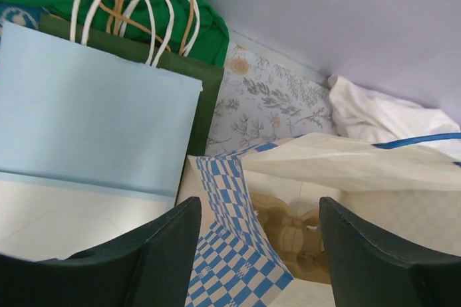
(1) How far into the scene is the bag at (128, 49), counting from the camera?
Solution: 335 mm.
(2) Before grasping the bag at (128, 49), should you move the gripper right? Return a boolean.
Solution: False
